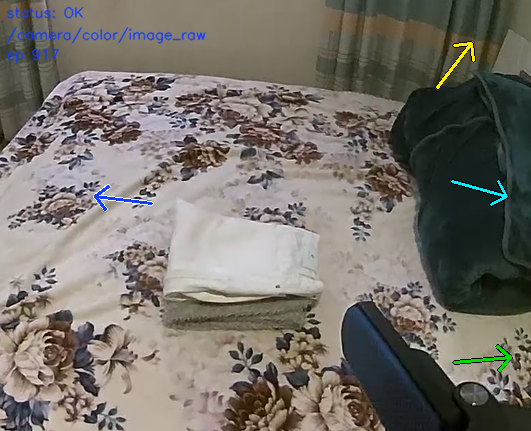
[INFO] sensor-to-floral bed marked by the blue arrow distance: 3.5 feet
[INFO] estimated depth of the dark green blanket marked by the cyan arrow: 2.9 feet
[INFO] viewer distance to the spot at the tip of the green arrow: 2.8 feet
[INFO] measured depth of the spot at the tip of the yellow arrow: 5.6 feet
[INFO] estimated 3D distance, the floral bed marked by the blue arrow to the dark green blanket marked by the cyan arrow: 3.4 feet
